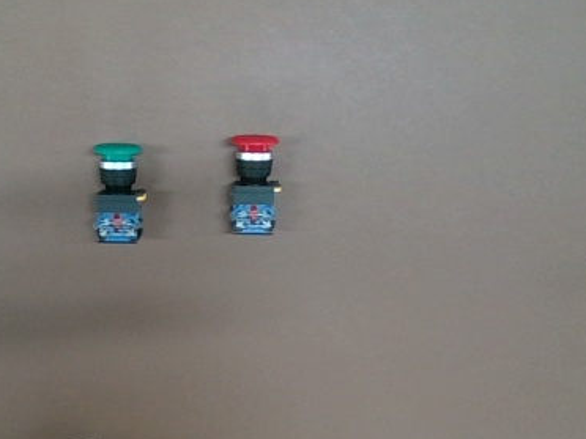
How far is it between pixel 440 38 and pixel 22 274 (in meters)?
0.399

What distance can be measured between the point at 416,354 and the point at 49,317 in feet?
1.084

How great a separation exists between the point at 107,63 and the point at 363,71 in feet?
0.674

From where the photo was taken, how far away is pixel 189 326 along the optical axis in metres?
0.530

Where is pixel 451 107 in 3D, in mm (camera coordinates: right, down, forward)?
(128, -91, 523)

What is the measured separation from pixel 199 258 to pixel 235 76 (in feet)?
0.506

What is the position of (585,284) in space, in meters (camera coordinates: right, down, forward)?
(0.258, 0.059, 0.561)

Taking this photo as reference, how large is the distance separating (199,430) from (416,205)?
0.924 feet

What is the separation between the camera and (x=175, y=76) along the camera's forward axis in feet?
1.626

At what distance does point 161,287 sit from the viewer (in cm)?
52.1

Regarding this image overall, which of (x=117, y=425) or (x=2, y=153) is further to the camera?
(x=117, y=425)

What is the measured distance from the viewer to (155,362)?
53.1 centimetres

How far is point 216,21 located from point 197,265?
0.199 metres

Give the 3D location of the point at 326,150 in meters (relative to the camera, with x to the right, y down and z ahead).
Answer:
(0.027, -0.056, 0.518)

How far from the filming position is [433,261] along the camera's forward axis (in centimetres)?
54.3

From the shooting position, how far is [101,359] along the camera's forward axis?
0.526m

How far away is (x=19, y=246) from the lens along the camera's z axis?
0.503 metres

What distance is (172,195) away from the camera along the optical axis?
0.510 metres

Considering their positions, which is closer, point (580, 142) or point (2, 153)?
point (2, 153)

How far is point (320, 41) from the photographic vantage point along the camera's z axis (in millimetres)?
503
